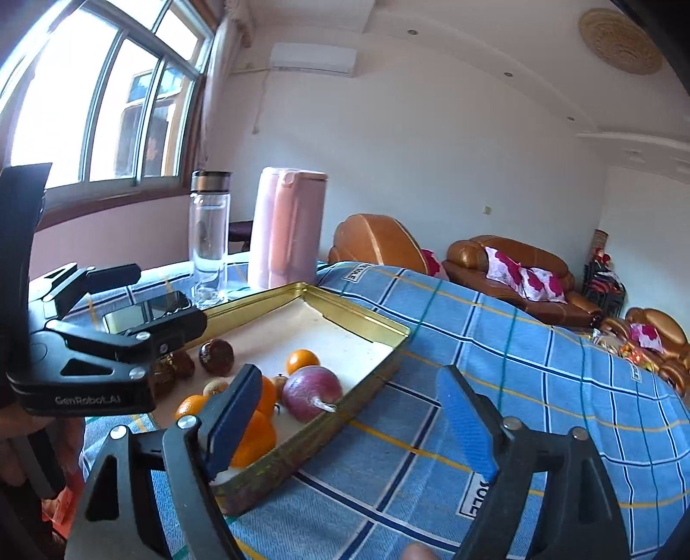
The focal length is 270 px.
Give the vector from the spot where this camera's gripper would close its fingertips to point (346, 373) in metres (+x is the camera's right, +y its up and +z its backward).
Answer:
(-0.003, -0.052, -0.165)

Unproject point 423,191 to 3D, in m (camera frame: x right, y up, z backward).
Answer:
(0.753, 1.043, -2.422)

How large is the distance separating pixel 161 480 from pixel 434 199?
2783 millimetres

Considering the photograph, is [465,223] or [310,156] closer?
[310,156]

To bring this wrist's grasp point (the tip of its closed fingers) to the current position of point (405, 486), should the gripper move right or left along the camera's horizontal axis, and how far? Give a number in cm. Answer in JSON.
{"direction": "right", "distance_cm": 4.5}

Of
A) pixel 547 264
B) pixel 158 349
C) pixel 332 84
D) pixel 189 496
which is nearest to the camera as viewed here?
pixel 189 496

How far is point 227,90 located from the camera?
176.2cm

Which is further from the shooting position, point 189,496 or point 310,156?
point 310,156

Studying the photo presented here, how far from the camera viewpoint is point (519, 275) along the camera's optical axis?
7.048ft

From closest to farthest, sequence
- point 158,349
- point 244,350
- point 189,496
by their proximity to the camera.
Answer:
point 189,496
point 158,349
point 244,350

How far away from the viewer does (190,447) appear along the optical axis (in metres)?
0.06

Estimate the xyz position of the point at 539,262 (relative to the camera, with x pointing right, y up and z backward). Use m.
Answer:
(2.228, 0.401, -2.486)

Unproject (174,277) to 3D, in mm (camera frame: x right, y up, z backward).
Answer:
(-315, 34, -407)

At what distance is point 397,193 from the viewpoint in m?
2.41

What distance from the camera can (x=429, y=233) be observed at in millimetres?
2595

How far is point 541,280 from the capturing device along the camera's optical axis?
2241mm

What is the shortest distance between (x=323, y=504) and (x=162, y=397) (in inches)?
6.91

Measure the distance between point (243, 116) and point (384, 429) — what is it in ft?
8.81

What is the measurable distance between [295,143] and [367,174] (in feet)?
2.44

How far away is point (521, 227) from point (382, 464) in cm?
333.8

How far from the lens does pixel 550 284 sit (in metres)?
2.24

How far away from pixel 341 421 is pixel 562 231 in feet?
13.02

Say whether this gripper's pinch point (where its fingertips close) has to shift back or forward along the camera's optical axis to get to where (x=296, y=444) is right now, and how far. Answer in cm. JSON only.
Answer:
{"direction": "forward", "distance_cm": 2.8}

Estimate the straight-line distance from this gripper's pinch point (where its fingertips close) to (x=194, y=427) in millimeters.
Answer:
80

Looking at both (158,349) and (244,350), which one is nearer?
(158,349)

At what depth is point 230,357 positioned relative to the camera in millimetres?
255

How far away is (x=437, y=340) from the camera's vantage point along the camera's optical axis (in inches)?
15.45
